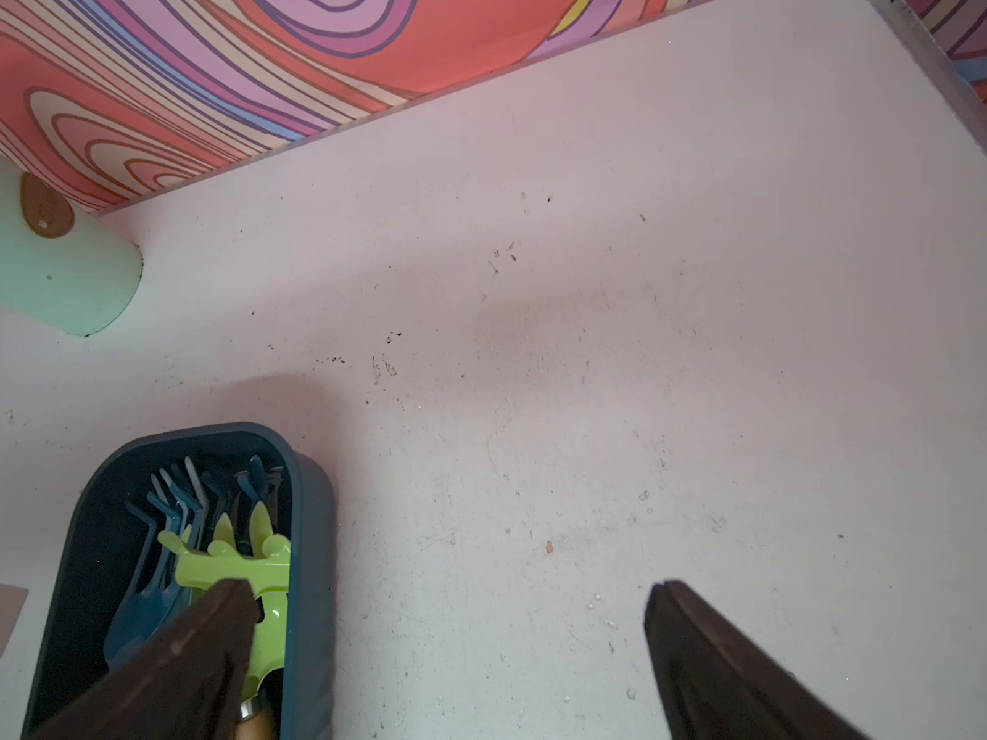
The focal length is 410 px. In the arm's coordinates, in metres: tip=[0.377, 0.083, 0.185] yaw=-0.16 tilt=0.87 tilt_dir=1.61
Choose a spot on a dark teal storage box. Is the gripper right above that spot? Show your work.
Dark teal storage box: at (105, 538)
Spot straight below the gripper: (526, 571)
Gap right in the image ≈ -0.279 m
Gap up in the image ≈ 0.016 m
Image right, in the arm's axes = (cos(yaw), sin(yaw)) = (cos(-0.16), sin(-0.16)) = (0.987, -0.159)
Image up, in the arm's axes = (-sin(yaw), cos(yaw)) = (0.159, 0.987)
Move = gap right * image right + gap up * image up = -0.279 * (0.987, -0.159) + 0.016 * (0.159, 0.987) = (-0.273, 0.060) m
New position = tip + move = (0.377, 0.083) + (-0.273, 0.060) = (0.104, 0.143) m
Distance to move = sqrt((-0.273)^2 + 0.060^2) = 0.280 m
Lined up (within 0.02 m)? 0.280 >= 0.02, so no
